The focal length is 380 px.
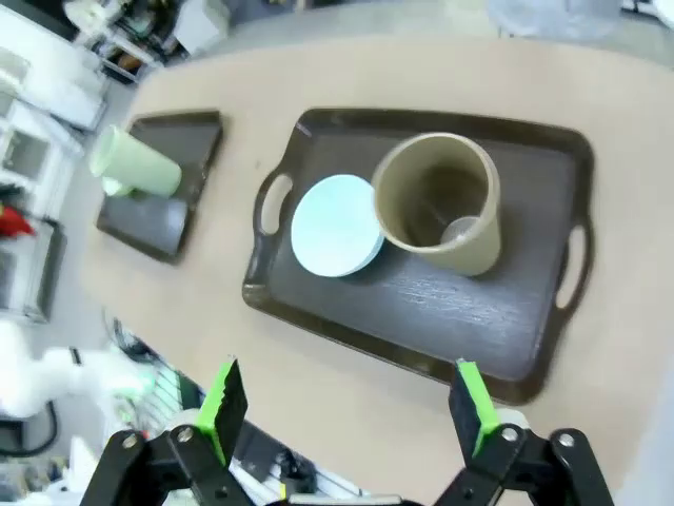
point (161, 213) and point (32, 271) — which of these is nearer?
point (161, 213)

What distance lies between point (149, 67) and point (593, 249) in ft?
12.184

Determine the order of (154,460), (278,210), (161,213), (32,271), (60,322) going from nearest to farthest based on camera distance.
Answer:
(154,460) → (278,210) → (161,213) → (60,322) → (32,271)

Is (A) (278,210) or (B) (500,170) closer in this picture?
(B) (500,170)

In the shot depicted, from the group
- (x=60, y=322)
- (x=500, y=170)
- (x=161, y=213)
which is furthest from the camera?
(x=60, y=322)

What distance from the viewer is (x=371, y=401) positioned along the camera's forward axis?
0.414 metres

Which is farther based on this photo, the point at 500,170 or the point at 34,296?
the point at 34,296

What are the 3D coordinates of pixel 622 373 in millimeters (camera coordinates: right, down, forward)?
(276, 106, 286)

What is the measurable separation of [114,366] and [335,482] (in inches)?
23.90

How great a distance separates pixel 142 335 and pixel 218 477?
0.681 m

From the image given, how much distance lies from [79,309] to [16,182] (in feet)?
5.626

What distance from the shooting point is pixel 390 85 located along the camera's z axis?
484mm

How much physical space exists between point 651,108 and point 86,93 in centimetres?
453.7

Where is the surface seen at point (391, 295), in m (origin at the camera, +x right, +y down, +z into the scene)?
(0.059, 0.035, 0.424)

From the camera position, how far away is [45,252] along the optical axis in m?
3.300

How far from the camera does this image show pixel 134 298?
2.272 ft

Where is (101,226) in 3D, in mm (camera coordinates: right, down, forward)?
(-574, -92, 802)

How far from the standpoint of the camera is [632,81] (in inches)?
12.61

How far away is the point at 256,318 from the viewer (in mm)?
520

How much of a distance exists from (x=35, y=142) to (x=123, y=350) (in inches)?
145.44

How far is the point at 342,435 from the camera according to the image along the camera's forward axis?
16.59 inches

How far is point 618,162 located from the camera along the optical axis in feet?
1.059

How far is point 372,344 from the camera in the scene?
0.415 m
